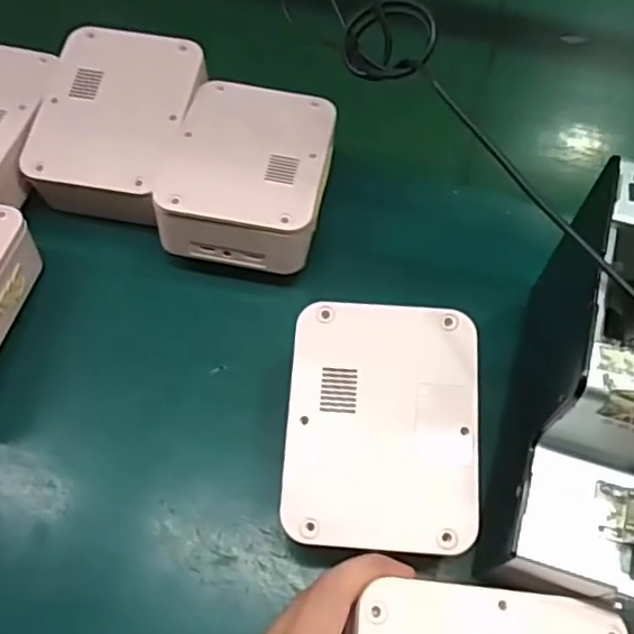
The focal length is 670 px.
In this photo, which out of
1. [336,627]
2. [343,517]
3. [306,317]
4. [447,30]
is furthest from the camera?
[447,30]

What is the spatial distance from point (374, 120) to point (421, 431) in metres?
0.397

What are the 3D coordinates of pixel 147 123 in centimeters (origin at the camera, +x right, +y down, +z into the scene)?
(-11.1, -12.7, 44.1)

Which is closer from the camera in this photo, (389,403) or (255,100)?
(389,403)

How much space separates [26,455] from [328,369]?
7.46 inches

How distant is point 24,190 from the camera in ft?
1.470

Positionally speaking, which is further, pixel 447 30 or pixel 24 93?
pixel 447 30

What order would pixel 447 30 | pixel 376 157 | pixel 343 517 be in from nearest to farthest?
pixel 343 517 → pixel 447 30 → pixel 376 157

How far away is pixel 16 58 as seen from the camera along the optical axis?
46.8 cm

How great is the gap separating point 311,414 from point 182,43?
0.282 meters

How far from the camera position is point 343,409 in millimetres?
350

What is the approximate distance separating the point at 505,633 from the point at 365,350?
0.150 metres

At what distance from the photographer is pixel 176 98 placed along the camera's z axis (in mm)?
451

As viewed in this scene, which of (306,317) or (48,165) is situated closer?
(306,317)

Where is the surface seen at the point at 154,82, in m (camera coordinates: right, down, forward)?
(-0.110, -0.158, 0.453)

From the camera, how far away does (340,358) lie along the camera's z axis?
0.360m

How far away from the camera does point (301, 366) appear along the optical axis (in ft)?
1.182

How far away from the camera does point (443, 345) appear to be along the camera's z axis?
1.181 ft

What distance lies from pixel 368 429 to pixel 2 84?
1.124ft

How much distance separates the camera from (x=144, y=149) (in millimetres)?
436

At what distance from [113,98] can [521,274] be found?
31.9 centimetres

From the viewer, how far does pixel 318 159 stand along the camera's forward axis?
0.434 metres

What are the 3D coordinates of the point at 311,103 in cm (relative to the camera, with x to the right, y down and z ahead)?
(-0.4, -14.8, 46.8)
